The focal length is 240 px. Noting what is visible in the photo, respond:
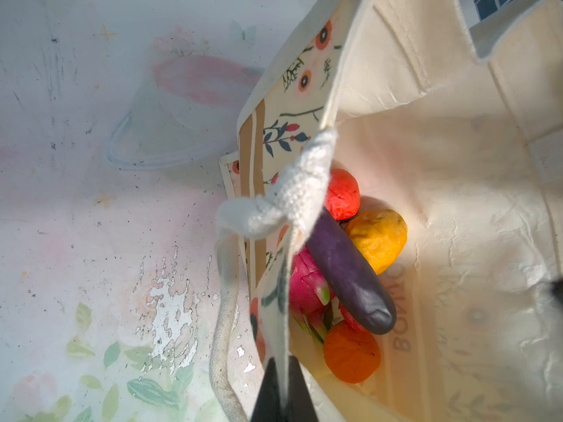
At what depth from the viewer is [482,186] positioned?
222 mm

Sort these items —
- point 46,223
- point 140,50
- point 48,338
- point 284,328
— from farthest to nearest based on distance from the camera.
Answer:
point 140,50 > point 46,223 > point 48,338 > point 284,328

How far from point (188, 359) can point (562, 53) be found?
409 millimetres

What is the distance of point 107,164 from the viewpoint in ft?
1.038

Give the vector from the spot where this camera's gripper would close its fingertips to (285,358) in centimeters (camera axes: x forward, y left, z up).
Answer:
(-1.3, -0.2, 1.1)

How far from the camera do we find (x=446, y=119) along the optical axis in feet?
0.633

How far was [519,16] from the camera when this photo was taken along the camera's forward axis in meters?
0.112

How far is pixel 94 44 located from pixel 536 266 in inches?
22.12

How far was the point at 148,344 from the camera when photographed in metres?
0.290

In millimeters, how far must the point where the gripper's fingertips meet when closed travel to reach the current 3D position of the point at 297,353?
185

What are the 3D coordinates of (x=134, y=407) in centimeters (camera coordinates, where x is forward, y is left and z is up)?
(27.2, 18.0, -22.5)

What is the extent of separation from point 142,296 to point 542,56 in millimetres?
401

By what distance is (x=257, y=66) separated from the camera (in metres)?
0.403

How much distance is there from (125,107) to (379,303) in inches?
15.28

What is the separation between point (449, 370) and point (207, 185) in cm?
34.9

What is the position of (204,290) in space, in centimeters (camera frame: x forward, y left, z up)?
(32.0, 10.7, -10.4)

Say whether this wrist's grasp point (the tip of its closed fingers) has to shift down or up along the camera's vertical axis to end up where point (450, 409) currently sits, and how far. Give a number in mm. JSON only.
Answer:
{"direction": "down", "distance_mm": 112}

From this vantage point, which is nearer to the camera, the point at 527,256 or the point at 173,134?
the point at 527,256

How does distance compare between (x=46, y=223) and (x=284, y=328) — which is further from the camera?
(x=46, y=223)

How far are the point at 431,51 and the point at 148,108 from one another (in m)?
0.345

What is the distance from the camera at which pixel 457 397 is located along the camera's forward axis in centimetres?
20.5

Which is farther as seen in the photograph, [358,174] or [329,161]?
[358,174]

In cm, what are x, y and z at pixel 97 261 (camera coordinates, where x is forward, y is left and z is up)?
(29.2, 23.0, -5.9)

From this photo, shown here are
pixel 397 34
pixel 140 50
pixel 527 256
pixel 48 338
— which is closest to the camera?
pixel 397 34

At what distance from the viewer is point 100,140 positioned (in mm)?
319

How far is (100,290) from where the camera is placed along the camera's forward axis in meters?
0.287

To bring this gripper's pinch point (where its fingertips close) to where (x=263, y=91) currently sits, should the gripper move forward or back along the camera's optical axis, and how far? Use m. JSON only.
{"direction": "forward", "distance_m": 0.065}
